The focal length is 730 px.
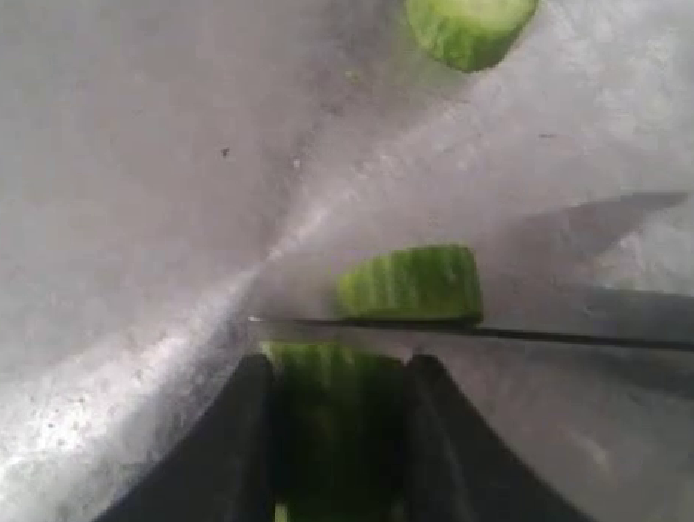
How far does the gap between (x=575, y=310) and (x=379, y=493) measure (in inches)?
2.46

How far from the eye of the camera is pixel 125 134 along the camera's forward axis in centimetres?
14.2

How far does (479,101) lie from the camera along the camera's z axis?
15.2cm

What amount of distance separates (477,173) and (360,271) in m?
0.038

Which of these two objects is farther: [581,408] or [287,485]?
[581,408]

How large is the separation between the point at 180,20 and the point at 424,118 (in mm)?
54

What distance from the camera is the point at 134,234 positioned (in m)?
0.140

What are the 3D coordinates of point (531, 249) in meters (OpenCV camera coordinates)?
(0.037, -0.002, 0.149)

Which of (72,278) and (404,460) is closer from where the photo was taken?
(404,460)

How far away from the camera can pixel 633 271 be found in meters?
0.150

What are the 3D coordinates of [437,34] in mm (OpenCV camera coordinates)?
(18, -46, 147)

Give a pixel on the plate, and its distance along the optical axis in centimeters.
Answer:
(51, 191), 13.9 centimeters

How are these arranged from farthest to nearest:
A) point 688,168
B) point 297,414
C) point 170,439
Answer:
point 688,168 > point 170,439 > point 297,414

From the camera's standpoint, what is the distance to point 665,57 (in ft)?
0.520

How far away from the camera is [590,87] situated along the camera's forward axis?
156mm

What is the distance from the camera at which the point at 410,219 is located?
5.78 inches

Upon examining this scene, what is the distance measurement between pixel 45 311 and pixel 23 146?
3.2 centimetres

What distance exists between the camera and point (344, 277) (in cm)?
13.6
